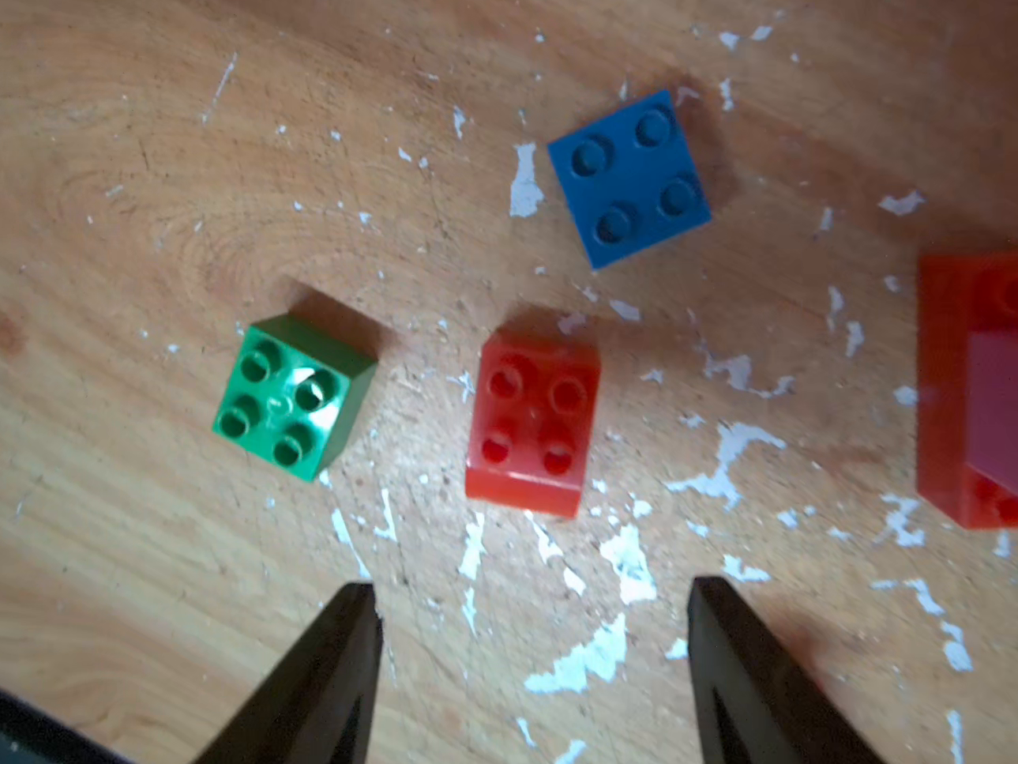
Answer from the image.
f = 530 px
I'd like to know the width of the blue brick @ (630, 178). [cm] 3.2 centimetres
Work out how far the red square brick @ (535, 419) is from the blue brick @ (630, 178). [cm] 6.2 centimetres
